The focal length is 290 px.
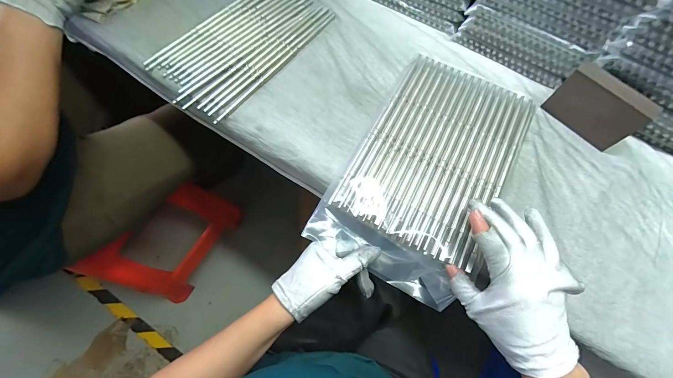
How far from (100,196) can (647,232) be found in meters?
0.798

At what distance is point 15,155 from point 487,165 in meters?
0.557

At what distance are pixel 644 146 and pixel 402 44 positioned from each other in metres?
0.361

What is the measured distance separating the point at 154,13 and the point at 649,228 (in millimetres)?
741

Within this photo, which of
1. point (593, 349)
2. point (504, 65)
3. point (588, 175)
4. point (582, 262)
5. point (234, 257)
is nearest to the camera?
point (593, 349)

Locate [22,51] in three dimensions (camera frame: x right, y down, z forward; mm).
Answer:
(-398, -174, 365)

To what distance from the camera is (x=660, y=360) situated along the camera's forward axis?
0.285 m

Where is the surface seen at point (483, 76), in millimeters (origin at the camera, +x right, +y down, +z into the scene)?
(217, -167, 427)

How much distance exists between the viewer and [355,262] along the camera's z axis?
308 millimetres

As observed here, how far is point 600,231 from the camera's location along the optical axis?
1.114 feet

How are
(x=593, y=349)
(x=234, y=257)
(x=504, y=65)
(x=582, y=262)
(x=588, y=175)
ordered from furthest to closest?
(x=234, y=257)
(x=504, y=65)
(x=588, y=175)
(x=582, y=262)
(x=593, y=349)

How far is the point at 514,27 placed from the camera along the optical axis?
0.396 m

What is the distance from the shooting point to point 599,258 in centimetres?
32.5

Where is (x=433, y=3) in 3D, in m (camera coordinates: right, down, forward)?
(0.151, -0.287, 0.446)

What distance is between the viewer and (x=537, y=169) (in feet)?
1.200

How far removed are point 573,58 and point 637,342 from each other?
0.340 metres

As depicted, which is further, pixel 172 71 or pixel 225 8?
pixel 225 8

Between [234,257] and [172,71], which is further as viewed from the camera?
[234,257]

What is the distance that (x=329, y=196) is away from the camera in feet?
1.111

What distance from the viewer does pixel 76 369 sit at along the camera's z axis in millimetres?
941

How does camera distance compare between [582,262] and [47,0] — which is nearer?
[582,262]

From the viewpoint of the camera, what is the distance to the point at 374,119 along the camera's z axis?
1.281ft

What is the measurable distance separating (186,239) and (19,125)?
0.846 meters
